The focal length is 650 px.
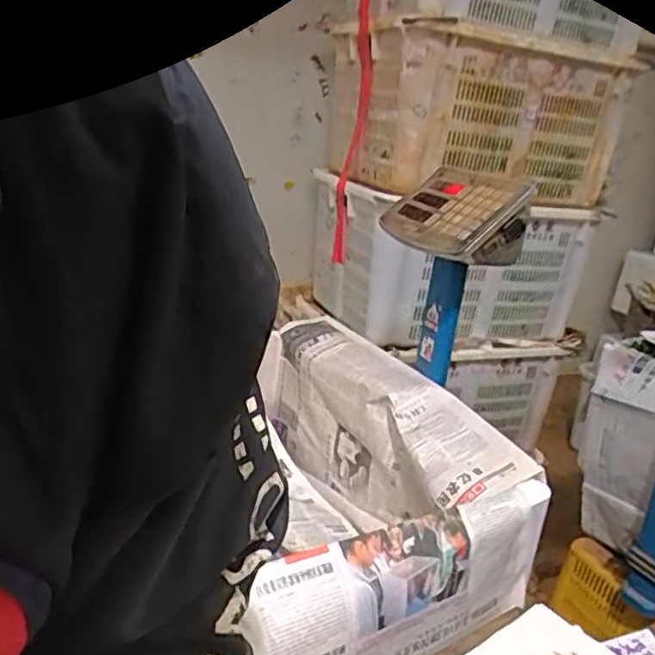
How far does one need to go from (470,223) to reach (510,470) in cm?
33.2

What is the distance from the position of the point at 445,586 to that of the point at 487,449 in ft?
0.77

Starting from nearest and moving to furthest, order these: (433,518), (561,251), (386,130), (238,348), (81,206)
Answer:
(81,206)
(238,348)
(433,518)
(386,130)
(561,251)

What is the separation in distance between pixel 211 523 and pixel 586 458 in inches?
48.77

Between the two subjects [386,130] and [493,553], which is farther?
[386,130]

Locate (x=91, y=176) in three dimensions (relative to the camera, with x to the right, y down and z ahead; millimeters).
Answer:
(-66, -42, 181)

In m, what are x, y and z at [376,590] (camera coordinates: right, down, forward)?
(0.046, 0.249, 0.620)

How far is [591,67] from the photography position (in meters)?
1.48

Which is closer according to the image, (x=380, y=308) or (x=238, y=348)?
(x=238, y=348)

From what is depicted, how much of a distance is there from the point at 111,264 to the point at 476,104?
140.3 cm

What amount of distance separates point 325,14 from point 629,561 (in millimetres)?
1928

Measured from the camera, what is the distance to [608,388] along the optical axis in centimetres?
132.6

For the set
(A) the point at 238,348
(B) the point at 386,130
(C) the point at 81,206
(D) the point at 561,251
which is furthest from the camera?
(D) the point at 561,251

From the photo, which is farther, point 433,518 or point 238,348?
point 433,518

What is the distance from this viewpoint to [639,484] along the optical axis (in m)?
1.19

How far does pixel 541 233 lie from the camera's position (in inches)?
63.87

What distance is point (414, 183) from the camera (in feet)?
4.70

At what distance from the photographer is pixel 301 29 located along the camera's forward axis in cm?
229.3

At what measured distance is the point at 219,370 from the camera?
21.7 cm

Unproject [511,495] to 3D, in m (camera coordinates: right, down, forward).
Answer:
(0.219, 0.200, 0.775)

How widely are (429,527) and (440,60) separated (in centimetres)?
101.2

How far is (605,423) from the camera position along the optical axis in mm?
1286

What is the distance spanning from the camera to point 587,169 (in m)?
1.71
